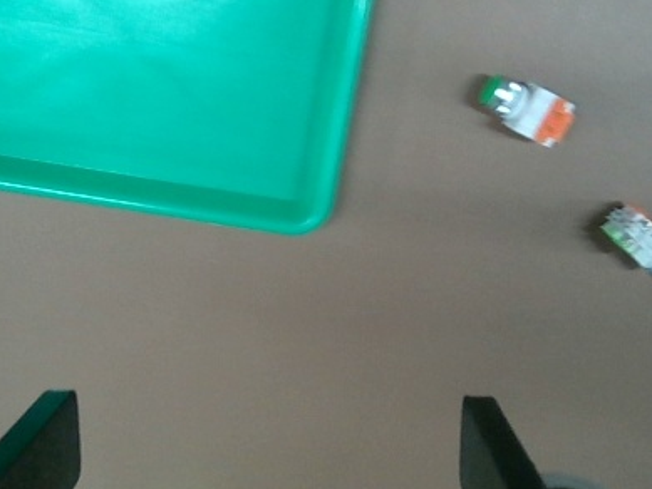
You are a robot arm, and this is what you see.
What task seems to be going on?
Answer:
Probably picking up small items
In this picture, how far from the camera is the point at (589,119) (centimeters)?
Answer:
50.8 cm
Can you tell how far the green tray @ (106,190) is from the camera (centimeters)?
Answer:
49.1 cm
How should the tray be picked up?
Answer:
Grip it by its raised rim
Which one is less deep in the scene, the point at (413,297) or the point at (481,444)?
Answer:
the point at (481,444)
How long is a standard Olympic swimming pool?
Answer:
An Olympic swimming pool is 50 metres long.
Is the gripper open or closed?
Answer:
The gripper is open.
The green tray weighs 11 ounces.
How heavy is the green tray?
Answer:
11 ounces
